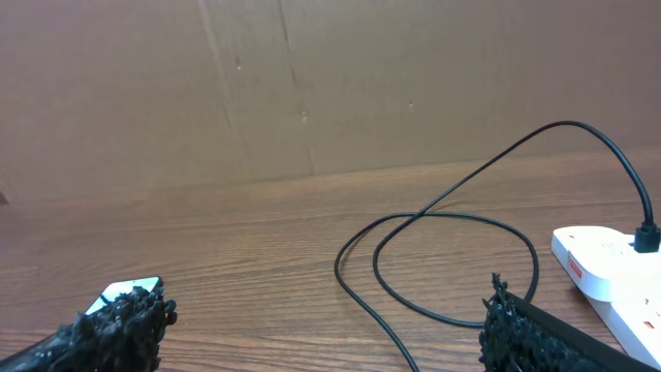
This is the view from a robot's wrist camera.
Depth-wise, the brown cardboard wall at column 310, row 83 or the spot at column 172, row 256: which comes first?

spot at column 172, row 256

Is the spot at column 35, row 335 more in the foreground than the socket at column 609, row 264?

No.

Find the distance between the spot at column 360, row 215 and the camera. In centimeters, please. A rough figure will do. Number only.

49

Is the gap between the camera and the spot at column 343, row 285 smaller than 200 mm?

No.

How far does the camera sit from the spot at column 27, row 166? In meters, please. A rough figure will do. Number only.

0.79

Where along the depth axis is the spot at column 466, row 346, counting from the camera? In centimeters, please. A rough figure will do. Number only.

28

